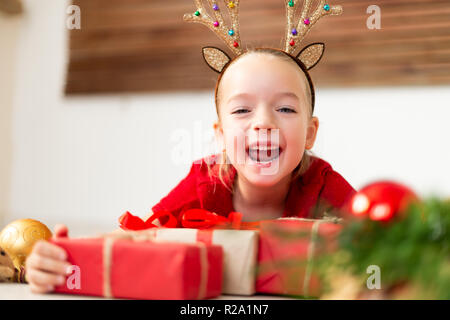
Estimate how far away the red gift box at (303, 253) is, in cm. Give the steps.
Edge pixels: (258, 228), (340, 228)
Physical span ≈ 9.4 cm
Span in the image = 340 - 258 = 82 px
Focal length ≈ 510 px
Depth = focal length * physical span / span in the image = 510 * 9.4 / 82 = 58.5 cm
